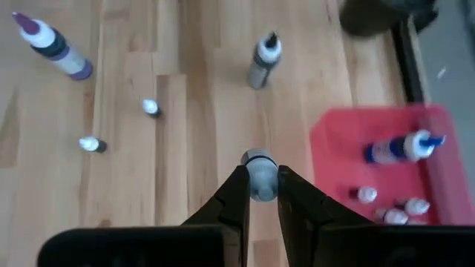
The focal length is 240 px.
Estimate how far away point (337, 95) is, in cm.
39.1
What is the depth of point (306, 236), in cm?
6.6
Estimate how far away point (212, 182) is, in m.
0.342
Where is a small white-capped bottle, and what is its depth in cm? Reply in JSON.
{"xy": [93, 144], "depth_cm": 30.4}
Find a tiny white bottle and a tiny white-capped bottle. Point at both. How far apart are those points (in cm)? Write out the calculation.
Tiny white bottle: at (391, 216), depth: about 32.0 cm
Tiny white-capped bottle: at (364, 193), depth: about 32.2 cm
Gap in the image plane: about 4.7 cm
Depth gap = 32.2 - 32.0 = 0.2 cm
Straight-line distance = sqrt(gap in the image plane^2 + depth gap^2) = sqrt(4.7^2 + 0.2^2) = 4.7 cm
